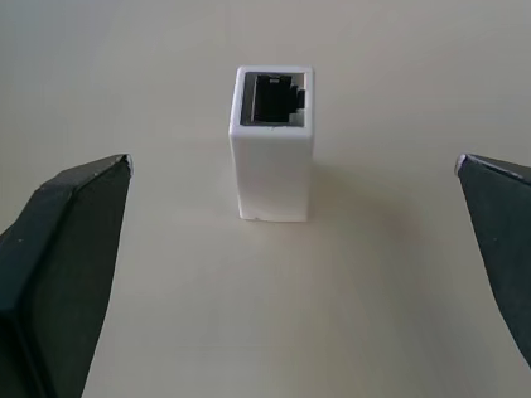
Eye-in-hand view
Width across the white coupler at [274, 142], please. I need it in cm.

2 cm.

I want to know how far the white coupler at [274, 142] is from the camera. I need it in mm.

115 mm.

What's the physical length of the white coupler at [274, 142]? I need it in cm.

4 cm.

